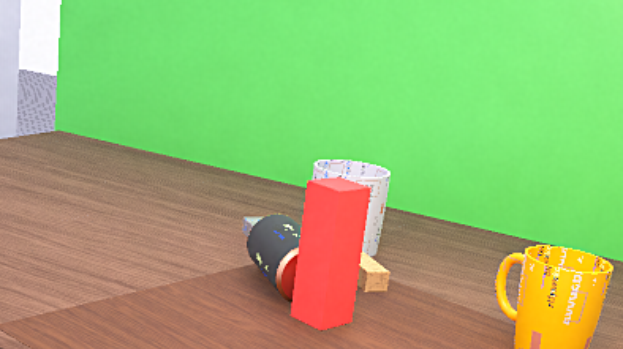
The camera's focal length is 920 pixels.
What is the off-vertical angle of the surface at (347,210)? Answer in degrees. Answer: 0 degrees
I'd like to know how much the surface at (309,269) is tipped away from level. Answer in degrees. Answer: 90 degrees
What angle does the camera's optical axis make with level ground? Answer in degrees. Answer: 12 degrees
